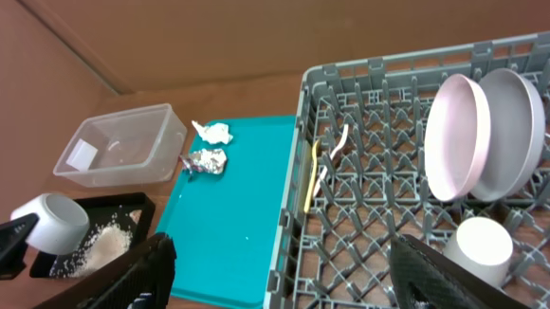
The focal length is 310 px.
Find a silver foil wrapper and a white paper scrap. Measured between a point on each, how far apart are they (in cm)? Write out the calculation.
Silver foil wrapper: at (205, 161), depth ≈ 71.2 cm
White paper scrap: at (213, 133), depth ≈ 75.2 cm
Difference across the image ≈ 6.7 cm
Depth difference = 75.2 − 71.2 = 4.0 cm
Total distance = √(difference across the image² + depth difference²) = √(6.7² + 4.0²) = 7.8 cm
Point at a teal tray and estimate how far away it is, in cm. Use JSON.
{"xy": [220, 215], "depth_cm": 64.6}
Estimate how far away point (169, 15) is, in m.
0.777
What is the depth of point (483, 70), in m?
0.585
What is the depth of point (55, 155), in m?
0.965
